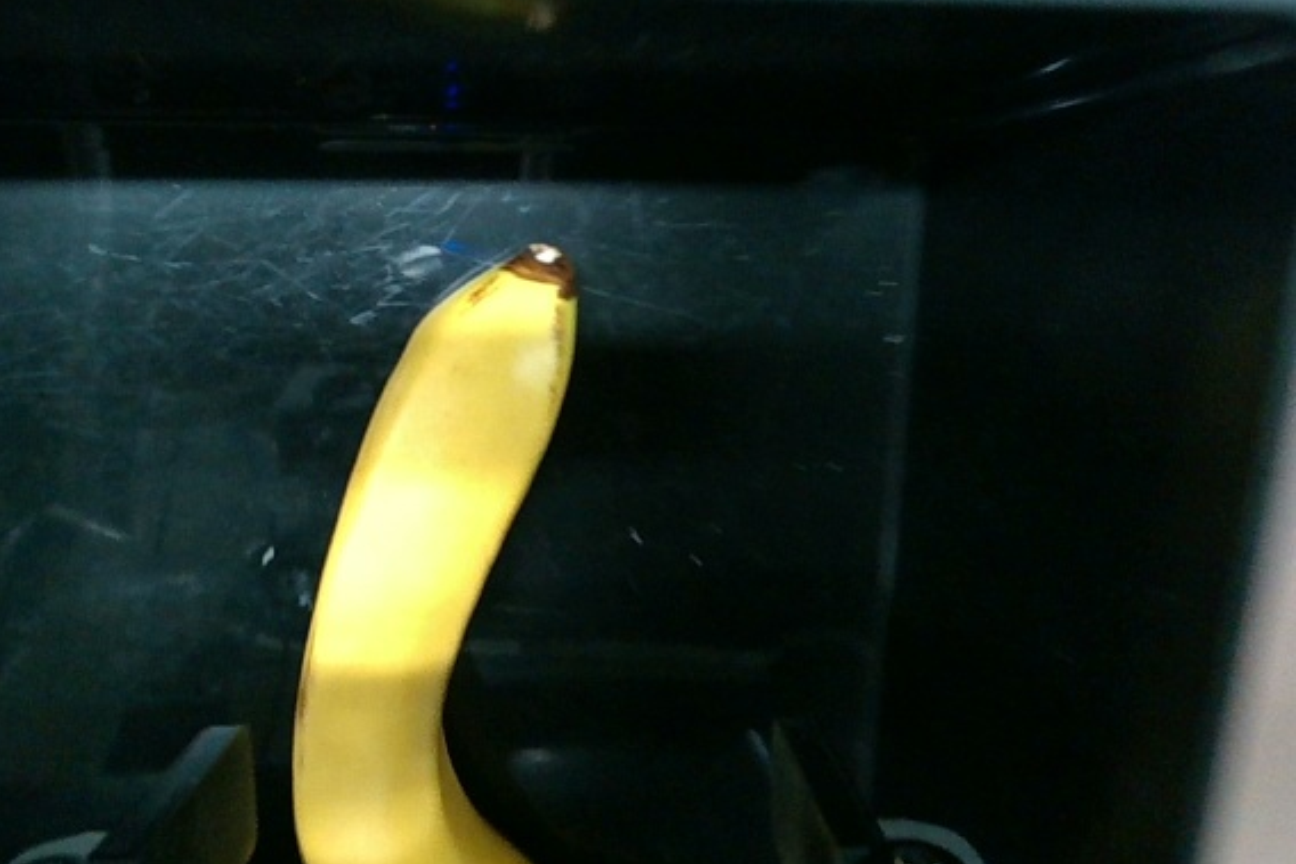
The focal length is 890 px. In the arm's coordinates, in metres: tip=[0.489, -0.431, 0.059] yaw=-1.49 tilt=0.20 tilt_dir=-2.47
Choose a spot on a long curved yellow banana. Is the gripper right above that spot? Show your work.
Long curved yellow banana: at (411, 653)
Spot straight below the gripper: (504, 591)
Gap right in the picture ≈ -0.021 m
Gap up in the picture ≈ 0.003 m
Picture right, in the arm's axes = (cos(yaw), sin(yaw)) = (cos(-1.49), sin(-1.49)) = (0.081, -0.997)
Picture up, in the arm's axes = (-sin(yaw), cos(yaw)) = (0.997, 0.081)
Move = gap right · picture right + gap up · picture up = -0.021 · (0.081, -0.997) + 0.003 · (0.997, 0.081) = (0.001, 0.021) m
Target = tip + move = (0.489, -0.431) + (0.001, 0.021) = (0.490, -0.410) m
Distance to move = √(0.001² + 0.021²) = 0.021 m
Lined up (within 0.02 m)? 0.021 ≥ 0.02, so no
